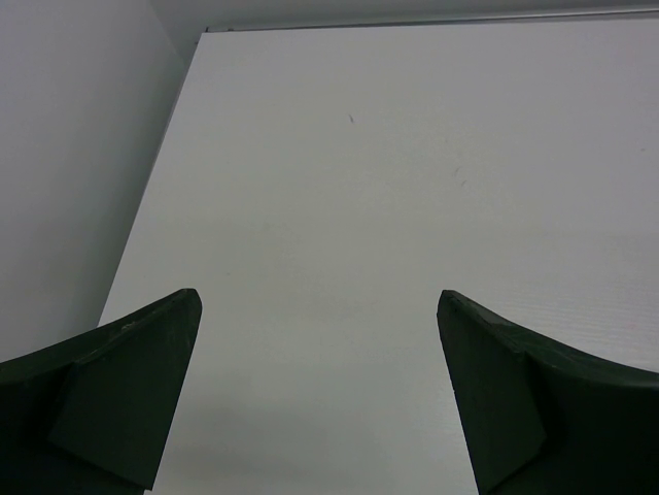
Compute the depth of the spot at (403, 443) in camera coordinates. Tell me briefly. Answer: Roughly 0.316 m.
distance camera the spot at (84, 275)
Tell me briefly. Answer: Around 0.500 m.
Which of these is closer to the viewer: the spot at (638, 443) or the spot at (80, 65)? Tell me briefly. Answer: The nearer one is the spot at (638, 443).
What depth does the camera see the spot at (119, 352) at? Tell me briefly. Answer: Estimated at 0.094 m.
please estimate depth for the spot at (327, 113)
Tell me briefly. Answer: Maybe 0.485 m.
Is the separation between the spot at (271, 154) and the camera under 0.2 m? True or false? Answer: False
